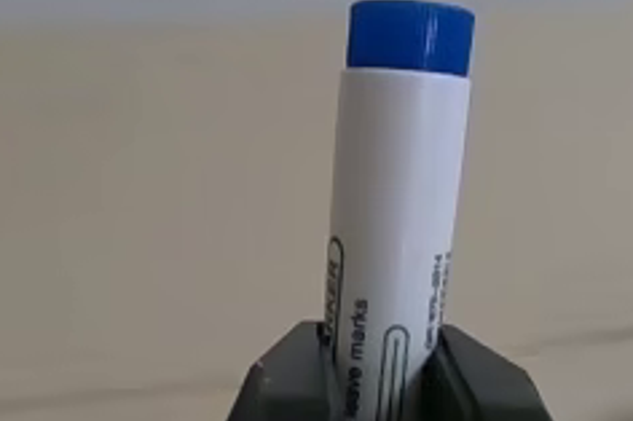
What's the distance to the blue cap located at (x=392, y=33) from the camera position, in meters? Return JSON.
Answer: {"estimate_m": 0.12}
